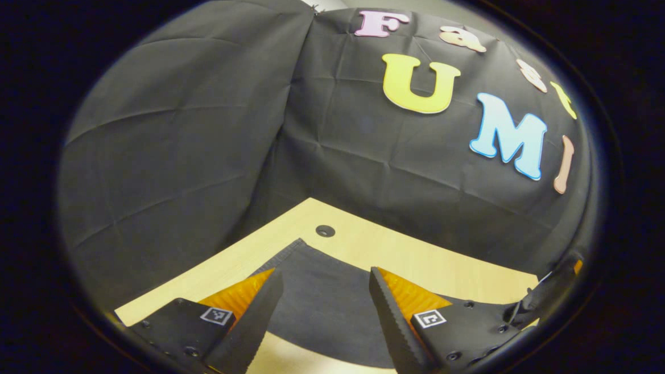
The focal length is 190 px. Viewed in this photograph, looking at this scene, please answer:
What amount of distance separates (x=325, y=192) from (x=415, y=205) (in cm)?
50.1

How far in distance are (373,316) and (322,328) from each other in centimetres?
11.5

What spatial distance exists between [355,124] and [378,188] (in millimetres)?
364

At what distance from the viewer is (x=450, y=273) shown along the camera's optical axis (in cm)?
42.8

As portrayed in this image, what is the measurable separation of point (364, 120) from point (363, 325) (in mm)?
866

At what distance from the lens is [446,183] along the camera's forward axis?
662mm

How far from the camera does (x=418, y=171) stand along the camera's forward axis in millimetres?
718

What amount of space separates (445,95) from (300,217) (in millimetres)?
820

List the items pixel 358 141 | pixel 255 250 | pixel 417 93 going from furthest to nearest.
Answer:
pixel 358 141 > pixel 417 93 > pixel 255 250

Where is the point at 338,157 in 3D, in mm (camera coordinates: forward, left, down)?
(916, -30, -169)

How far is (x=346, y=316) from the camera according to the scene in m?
0.284

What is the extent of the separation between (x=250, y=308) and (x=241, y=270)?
36.3cm

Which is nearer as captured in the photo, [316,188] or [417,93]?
[417,93]

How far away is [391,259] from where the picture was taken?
1.563 feet

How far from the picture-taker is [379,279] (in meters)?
0.117

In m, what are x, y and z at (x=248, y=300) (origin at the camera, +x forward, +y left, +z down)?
(0.081, 0.051, 0.079)

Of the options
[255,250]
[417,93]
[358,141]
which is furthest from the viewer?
[358,141]

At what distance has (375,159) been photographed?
0.813 metres

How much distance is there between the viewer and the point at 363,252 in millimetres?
493

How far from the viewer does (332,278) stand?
0.381 meters

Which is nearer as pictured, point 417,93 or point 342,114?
point 417,93

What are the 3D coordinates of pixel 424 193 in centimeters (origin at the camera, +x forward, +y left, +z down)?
(72.4, -40.8, 3.1)

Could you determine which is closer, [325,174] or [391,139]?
[391,139]
